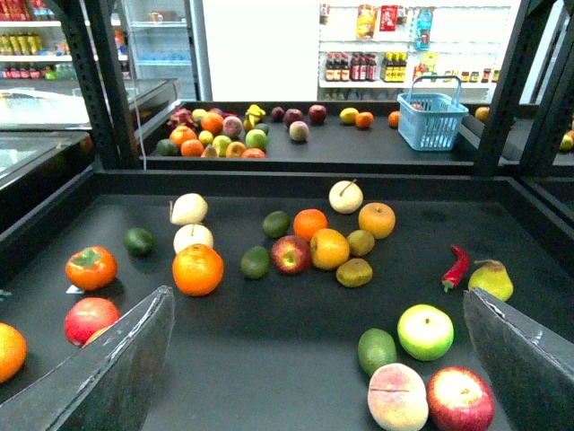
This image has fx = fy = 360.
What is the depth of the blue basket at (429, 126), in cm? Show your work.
Actual size ≈ 26.8 cm
Edge pixels: (400, 113), (467, 113)
Size in the image = 467 − 400 = 67 px
Distance from the camera = focal length × actual size / size in the image = 360 × 26.8 / 67 = 144.0 cm
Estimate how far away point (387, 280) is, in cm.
72.3
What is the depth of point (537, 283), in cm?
71.5
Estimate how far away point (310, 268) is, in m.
0.754
